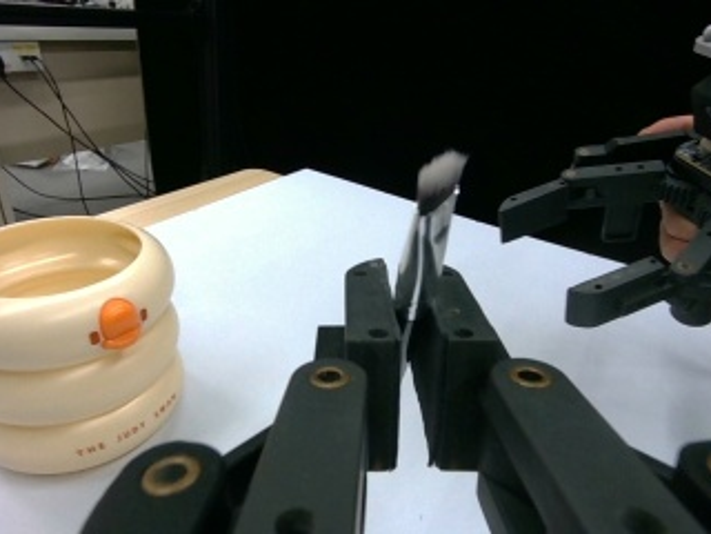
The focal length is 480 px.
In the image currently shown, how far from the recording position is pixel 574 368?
33.9 centimetres

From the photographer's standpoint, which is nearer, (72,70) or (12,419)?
(12,419)

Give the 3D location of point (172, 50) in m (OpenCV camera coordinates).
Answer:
(-0.490, -0.579, 1.288)

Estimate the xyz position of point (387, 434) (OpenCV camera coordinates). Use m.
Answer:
(0.006, 0.029, 0.083)

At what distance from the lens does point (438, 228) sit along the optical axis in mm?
86

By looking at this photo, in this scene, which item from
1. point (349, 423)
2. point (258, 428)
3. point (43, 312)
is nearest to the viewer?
point (349, 423)

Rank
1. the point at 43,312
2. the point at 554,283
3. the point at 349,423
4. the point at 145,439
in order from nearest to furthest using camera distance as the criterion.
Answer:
the point at 349,423, the point at 43,312, the point at 145,439, the point at 554,283

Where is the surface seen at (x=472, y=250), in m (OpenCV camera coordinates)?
(0.117, -0.017, 0.481)

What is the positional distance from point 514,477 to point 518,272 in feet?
1.319

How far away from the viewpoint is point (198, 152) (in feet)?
4.801

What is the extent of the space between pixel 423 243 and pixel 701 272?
171 millimetres

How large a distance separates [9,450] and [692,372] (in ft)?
1.383

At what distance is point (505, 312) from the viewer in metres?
0.393

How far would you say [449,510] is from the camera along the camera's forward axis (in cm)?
23.6

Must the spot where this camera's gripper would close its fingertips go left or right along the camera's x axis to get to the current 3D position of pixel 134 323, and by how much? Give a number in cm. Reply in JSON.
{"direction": "left", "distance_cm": 10.5}

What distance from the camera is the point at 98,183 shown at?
6.702ft

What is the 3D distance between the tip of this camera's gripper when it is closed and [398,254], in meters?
0.352

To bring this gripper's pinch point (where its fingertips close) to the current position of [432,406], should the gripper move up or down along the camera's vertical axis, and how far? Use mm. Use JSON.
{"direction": "down", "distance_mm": 17}

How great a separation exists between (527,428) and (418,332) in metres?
0.037

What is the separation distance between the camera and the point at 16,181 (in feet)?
6.433

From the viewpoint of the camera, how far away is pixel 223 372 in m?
0.304

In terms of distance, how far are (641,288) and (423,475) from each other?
141 mm

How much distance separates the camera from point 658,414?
0.307 meters

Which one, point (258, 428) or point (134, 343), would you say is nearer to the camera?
point (134, 343)

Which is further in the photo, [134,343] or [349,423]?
[134,343]

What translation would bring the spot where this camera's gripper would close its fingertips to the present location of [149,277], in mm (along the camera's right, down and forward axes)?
(-104, -3, 107)
